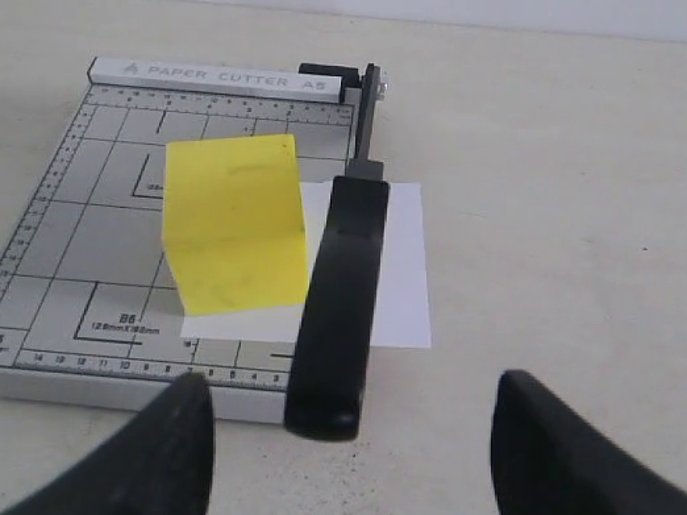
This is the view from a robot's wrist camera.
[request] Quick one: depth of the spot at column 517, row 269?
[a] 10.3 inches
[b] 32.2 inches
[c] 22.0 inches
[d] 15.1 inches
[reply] [d]
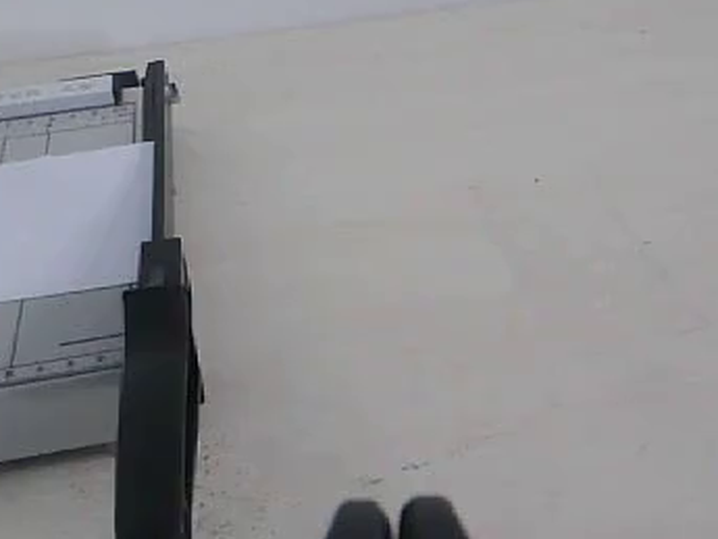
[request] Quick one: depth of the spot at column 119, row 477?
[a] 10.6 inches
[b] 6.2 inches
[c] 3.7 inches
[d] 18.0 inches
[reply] [a]
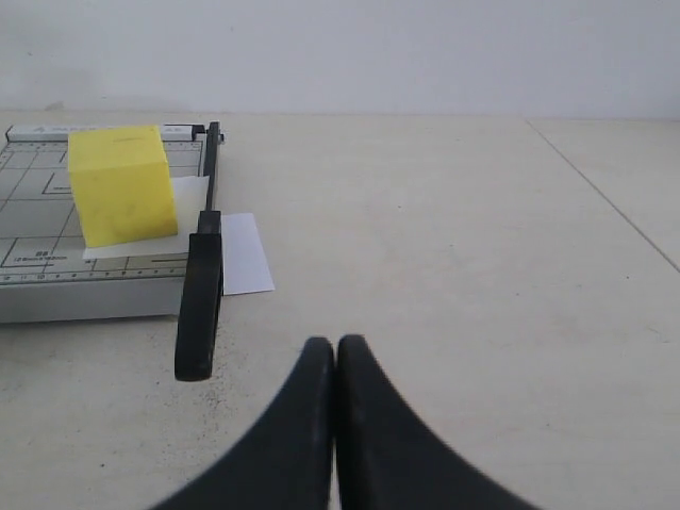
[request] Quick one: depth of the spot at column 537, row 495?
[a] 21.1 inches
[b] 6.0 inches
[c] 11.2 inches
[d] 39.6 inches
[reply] [c]
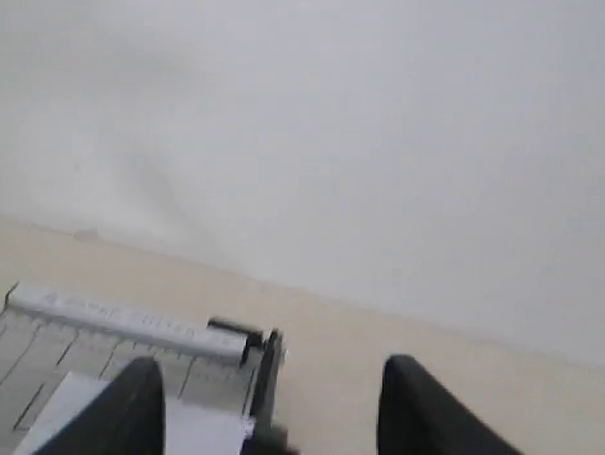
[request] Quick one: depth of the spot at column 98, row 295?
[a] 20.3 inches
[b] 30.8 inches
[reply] [a]
